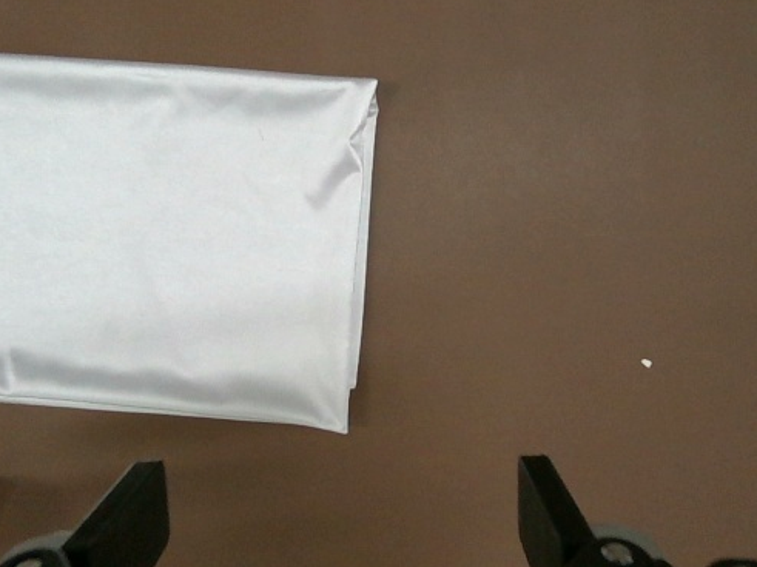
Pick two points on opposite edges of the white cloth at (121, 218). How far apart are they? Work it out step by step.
Actual size ~ 34.7 cm
Endpoints: (108, 409), (133, 63)
Size in pixels = sqrt((133 - 108)**2 + (409 - 63)**2) = 347 px
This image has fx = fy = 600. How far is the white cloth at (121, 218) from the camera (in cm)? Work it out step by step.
Depth = focal length * actual size / size in pixels = 600 * 34.7 / 347 = 60.0 cm
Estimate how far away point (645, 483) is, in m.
0.607
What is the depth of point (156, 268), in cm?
59.9
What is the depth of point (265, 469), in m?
0.610
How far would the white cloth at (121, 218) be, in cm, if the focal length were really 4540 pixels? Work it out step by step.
Depth = focal length * actual size / size in pixels = 4540 * 34.7 / 347 = 454.0 cm
